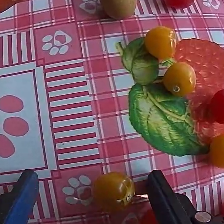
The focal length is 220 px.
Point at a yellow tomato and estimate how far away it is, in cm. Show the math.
Location: (113, 191)
Edges: (93, 198), (134, 185)
Size in the image = sqrt((134 - 93)^2 + (198 - 185)^2) = 43 px
Actual size ≈ 2.2 cm
Depth = focal length * actual size / size in the image = 220 * 2.2 / 43 = 11.3 cm
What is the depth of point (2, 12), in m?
0.142
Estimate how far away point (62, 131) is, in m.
0.129
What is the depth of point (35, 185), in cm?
11.4
